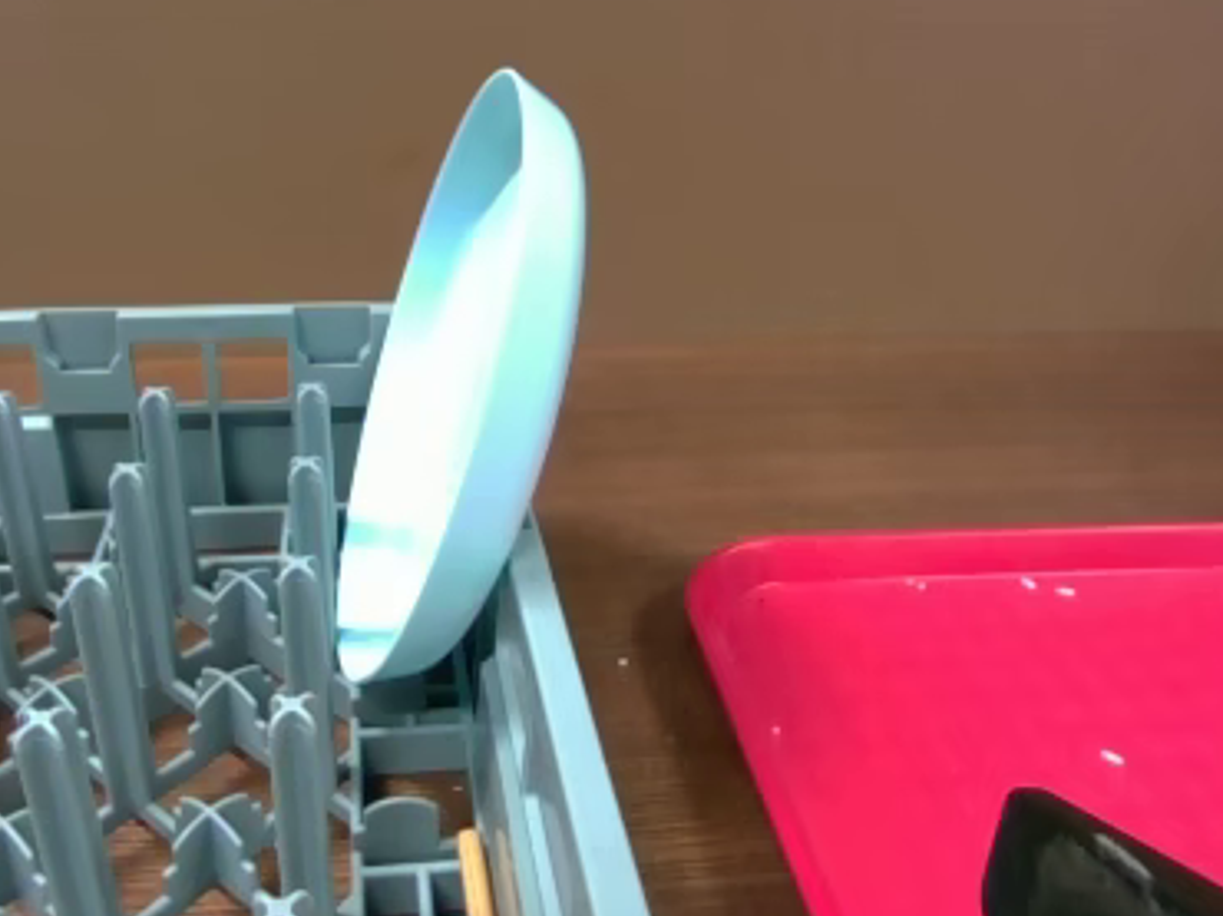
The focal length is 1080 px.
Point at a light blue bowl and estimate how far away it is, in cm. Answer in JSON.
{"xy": [447, 378], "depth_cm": 36.4}
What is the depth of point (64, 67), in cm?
53.1
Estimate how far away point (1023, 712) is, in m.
0.363
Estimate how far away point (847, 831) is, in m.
0.318
